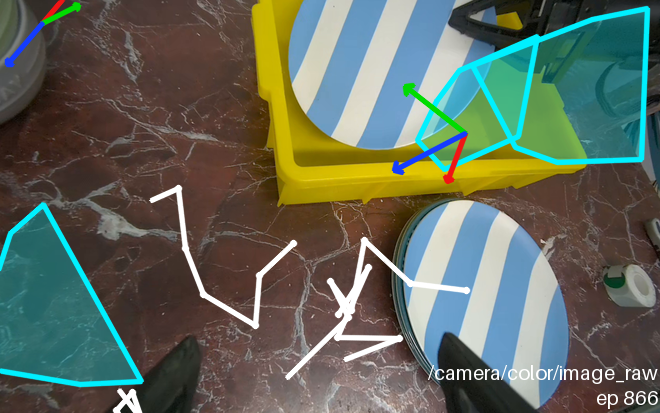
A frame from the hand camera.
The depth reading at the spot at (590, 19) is 17.8 centimeters.
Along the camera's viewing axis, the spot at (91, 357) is 20.4 centimeters out.
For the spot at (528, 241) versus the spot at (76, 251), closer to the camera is the spot at (76, 251).
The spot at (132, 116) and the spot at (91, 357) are 20.8 centimeters apart.
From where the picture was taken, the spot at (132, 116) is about 26.4 centimeters away.
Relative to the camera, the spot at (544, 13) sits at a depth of 19.9 centimeters.
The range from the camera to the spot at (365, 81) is 26.2 centimeters.
